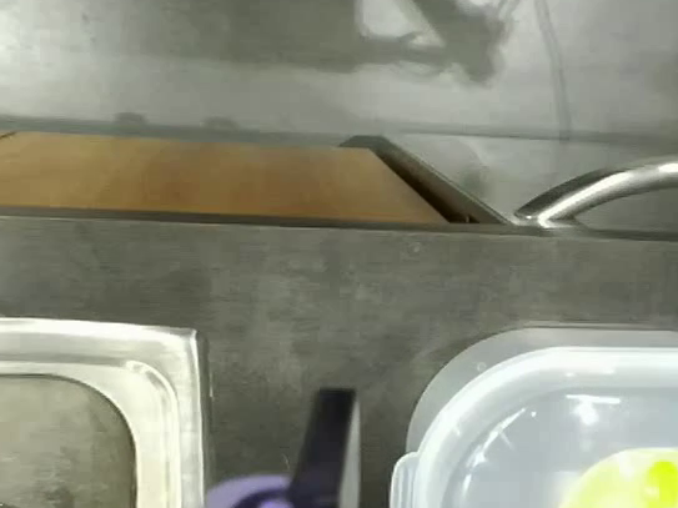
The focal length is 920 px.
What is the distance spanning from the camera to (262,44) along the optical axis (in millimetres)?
1456

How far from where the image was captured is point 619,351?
512mm

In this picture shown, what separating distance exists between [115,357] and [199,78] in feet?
3.16

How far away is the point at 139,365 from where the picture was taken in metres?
0.55

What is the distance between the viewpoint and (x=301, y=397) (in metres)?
0.56

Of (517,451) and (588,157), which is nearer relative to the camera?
(517,451)

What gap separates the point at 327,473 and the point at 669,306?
1.637 ft

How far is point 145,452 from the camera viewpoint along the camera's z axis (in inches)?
22.18

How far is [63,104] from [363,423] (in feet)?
3.36

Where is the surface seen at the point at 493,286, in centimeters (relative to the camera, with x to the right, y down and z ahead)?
(9.4, 2.0, 55.0)

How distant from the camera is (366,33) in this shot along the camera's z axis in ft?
4.80

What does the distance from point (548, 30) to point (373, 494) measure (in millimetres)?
1089

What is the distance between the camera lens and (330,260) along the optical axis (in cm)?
54.3

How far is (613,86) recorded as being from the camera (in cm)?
151.8

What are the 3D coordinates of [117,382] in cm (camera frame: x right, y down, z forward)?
(-13.0, 7.7, 55.7)

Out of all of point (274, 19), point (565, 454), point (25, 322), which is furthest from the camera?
point (274, 19)

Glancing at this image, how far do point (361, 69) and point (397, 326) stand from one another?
0.98 meters

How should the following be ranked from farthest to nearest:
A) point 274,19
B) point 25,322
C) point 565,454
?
point 274,19 → point 25,322 → point 565,454

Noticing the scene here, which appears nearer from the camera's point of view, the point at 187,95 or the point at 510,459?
the point at 510,459

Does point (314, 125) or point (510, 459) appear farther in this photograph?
point (314, 125)

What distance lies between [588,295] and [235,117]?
98.9 centimetres

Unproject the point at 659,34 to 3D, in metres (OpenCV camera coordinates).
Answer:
(0.533, -0.365, 1.506)

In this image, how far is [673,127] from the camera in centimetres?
154.8
